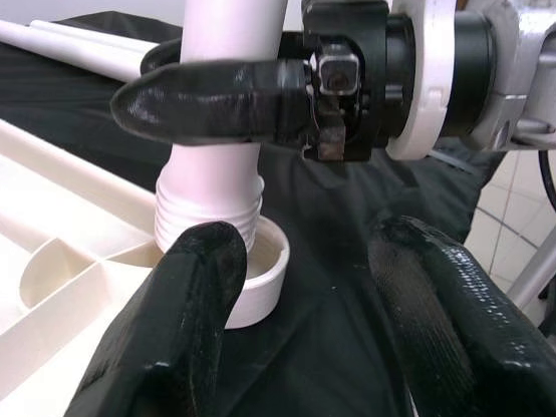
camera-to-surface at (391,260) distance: 8.8 cm
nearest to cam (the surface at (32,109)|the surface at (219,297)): the surface at (219,297)
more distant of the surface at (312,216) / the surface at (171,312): the surface at (312,216)
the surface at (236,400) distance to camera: 18.5 cm
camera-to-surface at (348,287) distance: 24.2 cm
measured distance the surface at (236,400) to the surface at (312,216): 14.5 cm
